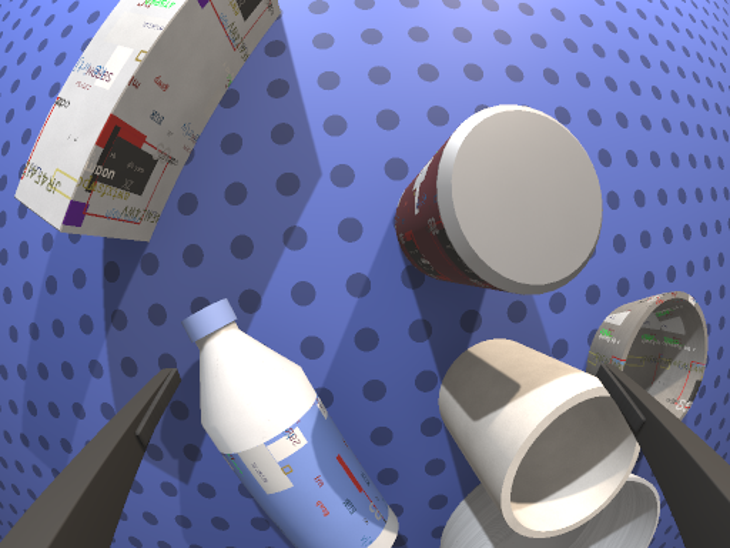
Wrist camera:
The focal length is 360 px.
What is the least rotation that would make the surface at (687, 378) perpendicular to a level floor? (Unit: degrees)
13 deg.
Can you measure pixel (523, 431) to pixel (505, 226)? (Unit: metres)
0.08 m.
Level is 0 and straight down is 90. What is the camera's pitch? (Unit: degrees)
86 deg.
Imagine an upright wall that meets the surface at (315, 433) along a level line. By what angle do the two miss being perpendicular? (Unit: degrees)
57 deg.
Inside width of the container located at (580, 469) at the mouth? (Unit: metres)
0.07 m.
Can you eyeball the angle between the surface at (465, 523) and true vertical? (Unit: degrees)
12 deg.
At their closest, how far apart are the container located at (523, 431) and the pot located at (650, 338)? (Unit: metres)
0.03 m.
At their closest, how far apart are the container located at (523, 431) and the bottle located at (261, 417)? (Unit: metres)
0.06 m.
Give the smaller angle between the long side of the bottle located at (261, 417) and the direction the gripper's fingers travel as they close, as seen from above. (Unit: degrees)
62 deg.
